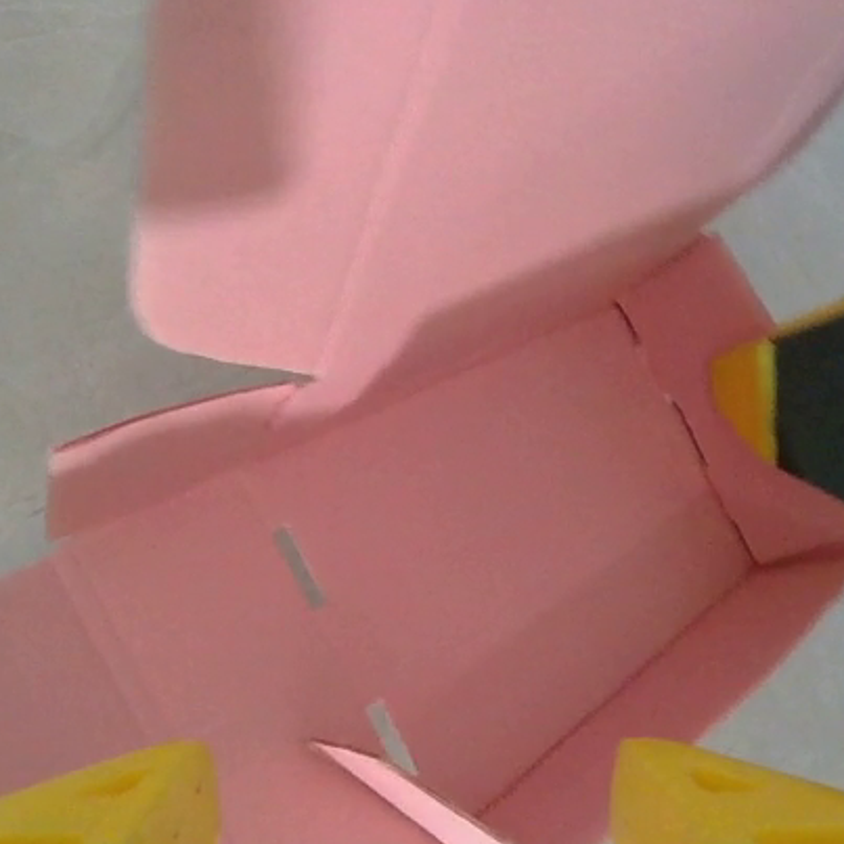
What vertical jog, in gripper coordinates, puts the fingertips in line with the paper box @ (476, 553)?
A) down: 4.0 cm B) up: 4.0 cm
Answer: A
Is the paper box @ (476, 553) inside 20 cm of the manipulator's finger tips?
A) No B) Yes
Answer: B
